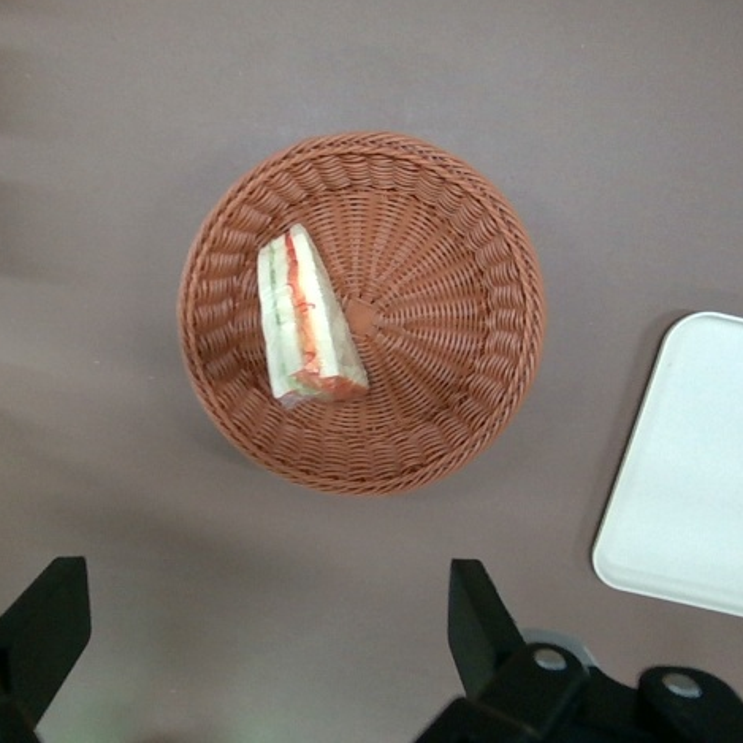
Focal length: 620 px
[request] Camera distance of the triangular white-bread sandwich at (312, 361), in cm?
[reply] 43.2 centimetres
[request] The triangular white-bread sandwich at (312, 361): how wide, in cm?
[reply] 6.2 centimetres
